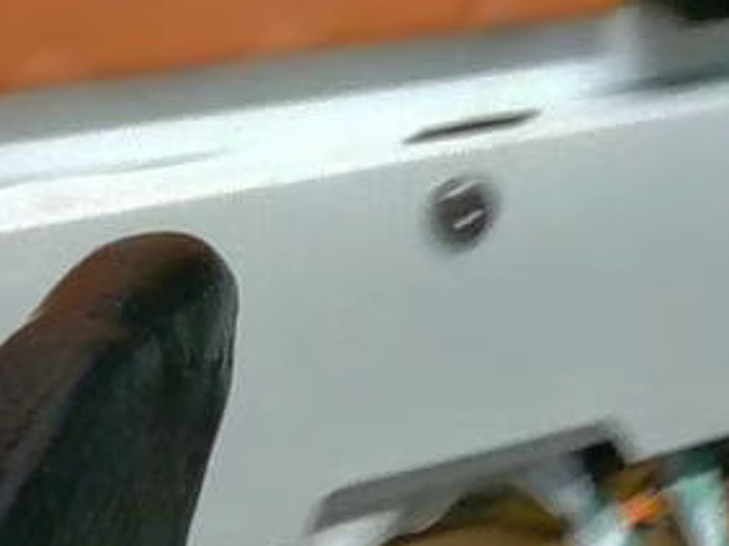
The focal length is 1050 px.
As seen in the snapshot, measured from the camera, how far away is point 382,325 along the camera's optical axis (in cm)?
33.6

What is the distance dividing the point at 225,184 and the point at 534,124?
0.305ft

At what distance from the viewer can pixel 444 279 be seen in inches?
13.05

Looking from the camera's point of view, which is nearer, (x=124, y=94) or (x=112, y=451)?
(x=112, y=451)

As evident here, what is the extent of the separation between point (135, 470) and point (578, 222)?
0.886 ft

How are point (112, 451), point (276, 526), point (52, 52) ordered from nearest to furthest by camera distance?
point (112, 451)
point (52, 52)
point (276, 526)

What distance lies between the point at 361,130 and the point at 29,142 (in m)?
0.09

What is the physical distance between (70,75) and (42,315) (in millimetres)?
220

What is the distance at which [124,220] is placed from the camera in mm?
295

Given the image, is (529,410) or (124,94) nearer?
(124,94)

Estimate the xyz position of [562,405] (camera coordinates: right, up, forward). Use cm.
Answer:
(7.1, -4.8, 37.3)

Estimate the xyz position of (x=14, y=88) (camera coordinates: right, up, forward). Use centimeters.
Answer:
(-9.1, 4.9, 28.8)

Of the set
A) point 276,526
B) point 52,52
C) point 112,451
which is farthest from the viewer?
point 276,526

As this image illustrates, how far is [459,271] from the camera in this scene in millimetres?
332

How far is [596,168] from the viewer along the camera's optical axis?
12.69 inches

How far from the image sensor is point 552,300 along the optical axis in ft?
1.14

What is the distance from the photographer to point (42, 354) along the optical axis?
75mm

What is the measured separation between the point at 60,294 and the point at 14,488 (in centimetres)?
2.6

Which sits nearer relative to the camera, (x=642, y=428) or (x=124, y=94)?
(x=124, y=94)

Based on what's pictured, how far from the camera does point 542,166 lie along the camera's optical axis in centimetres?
31.7

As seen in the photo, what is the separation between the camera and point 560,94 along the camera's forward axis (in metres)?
0.33

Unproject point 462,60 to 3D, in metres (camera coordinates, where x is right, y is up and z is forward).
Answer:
(0.030, 0.066, 0.322)
